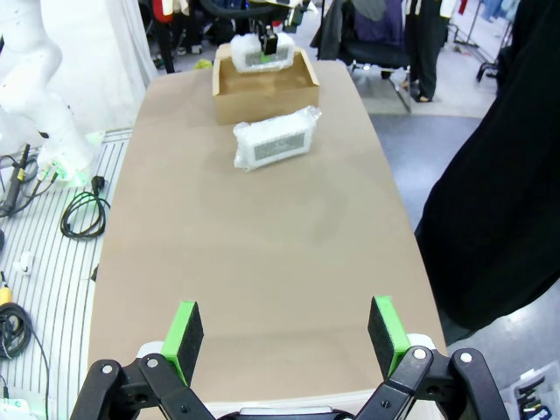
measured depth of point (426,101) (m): 2.287
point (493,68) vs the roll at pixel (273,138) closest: roll at pixel (273,138)
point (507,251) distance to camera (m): 0.439
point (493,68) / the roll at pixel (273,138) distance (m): 3.168
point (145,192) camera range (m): 0.628
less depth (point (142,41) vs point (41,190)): point (41,190)
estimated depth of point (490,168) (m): 0.464
